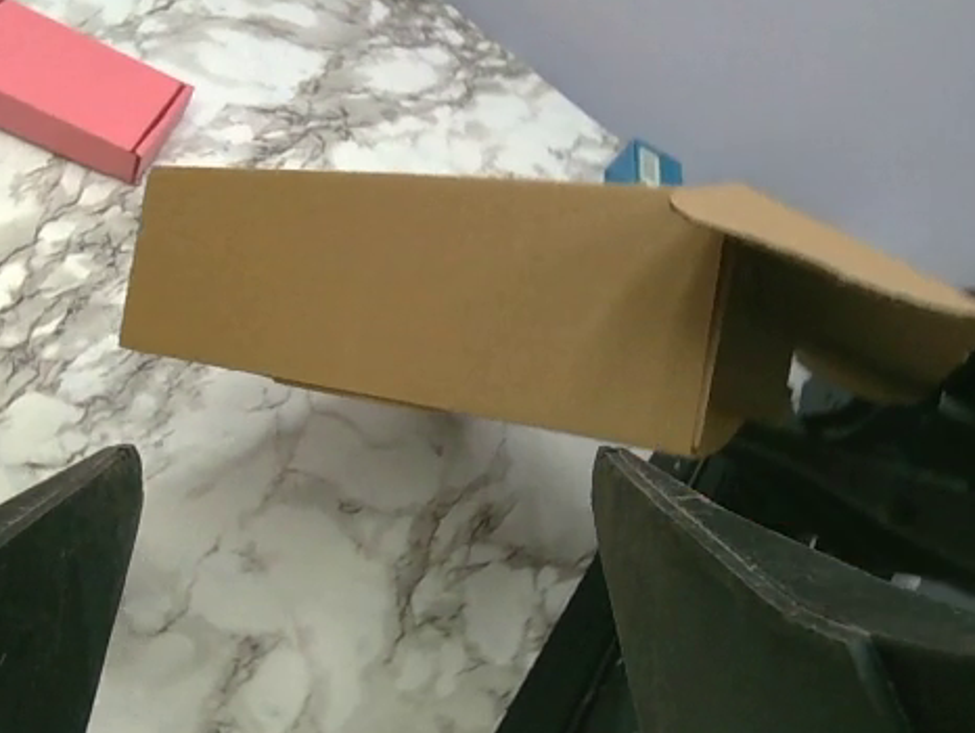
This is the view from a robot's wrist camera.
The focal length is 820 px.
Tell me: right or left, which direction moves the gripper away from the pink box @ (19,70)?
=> Right
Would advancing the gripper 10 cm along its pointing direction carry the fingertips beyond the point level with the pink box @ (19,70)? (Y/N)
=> N
